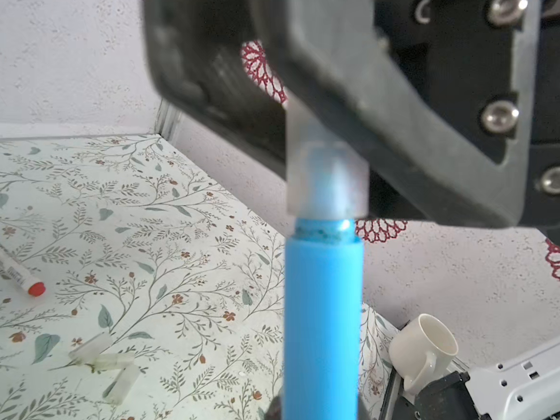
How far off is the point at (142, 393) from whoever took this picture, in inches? 14.1 in.
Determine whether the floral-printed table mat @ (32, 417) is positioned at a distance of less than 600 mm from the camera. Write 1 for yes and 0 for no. 1
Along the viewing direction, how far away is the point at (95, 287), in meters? 0.438 m.
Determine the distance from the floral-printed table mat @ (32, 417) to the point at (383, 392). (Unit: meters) 0.432 m.
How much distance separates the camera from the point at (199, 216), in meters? 0.648 m.
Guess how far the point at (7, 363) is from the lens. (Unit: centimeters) 33.6 cm.
